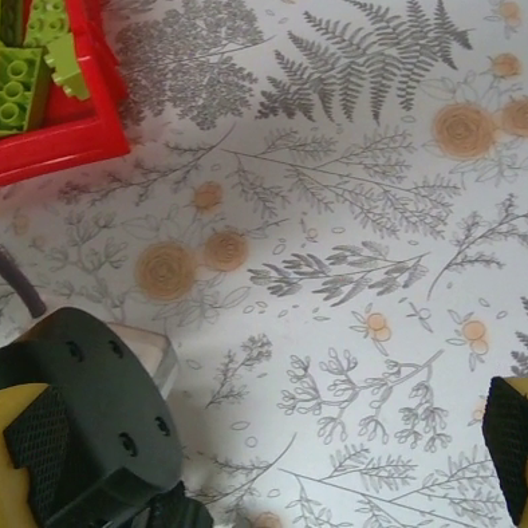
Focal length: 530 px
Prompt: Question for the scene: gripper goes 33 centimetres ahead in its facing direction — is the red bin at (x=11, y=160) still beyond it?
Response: No.

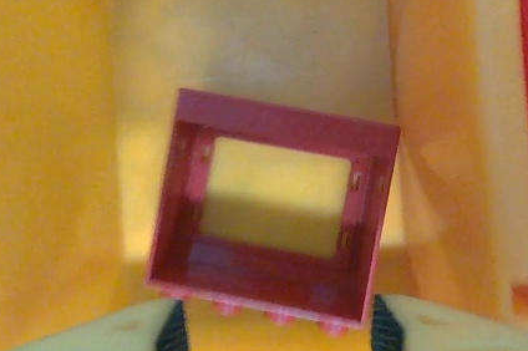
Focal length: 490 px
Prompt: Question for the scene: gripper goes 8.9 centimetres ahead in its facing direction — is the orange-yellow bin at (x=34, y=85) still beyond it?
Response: No.

